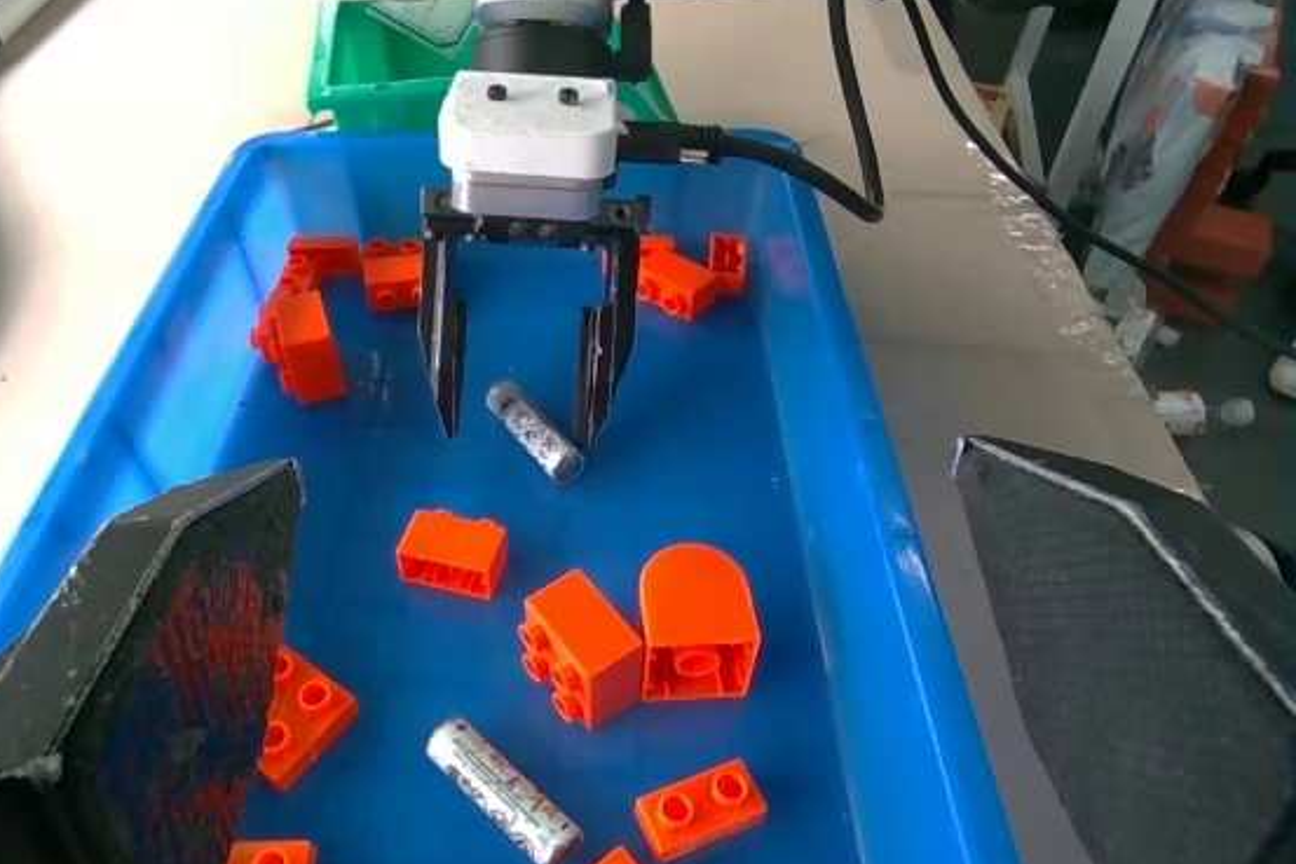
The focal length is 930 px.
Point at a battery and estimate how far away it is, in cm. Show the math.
Location: (460, 752)
Edges: (438, 728), (565, 855)
Span in pixels = √((565 − 438)² + (855 − 728)²) = 180 px
Real span ≈ 4.4 cm
Distance from the camera = focal length × real span ÷ span in pixels = 930 × 4.4 ÷ 180 = 22.7 cm
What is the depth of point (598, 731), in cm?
24.8
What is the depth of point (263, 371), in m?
0.35
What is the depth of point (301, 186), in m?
0.38
